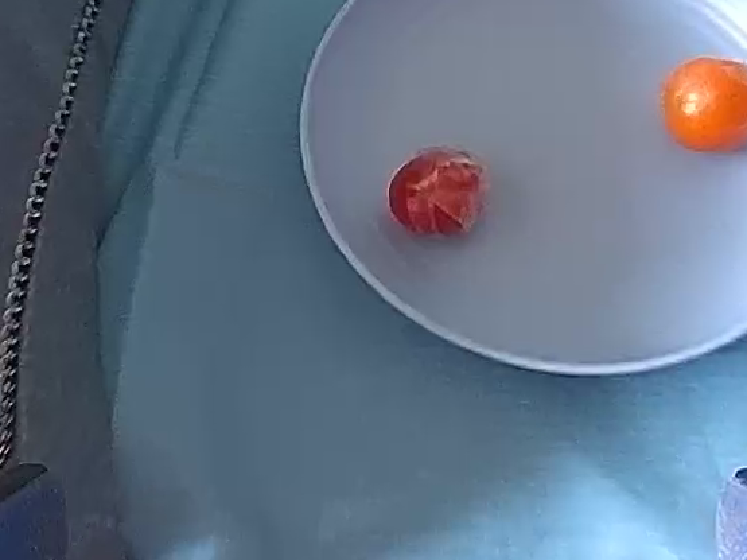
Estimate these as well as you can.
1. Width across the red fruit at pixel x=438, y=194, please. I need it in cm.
Around 3.4 cm
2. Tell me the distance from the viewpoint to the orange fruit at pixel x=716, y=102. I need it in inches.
Around 13.3 in
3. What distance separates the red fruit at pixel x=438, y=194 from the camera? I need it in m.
Around 0.332 m
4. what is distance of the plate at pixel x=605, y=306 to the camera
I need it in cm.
Around 32.9 cm
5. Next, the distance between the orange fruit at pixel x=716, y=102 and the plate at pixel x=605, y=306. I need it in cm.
Around 8.2 cm
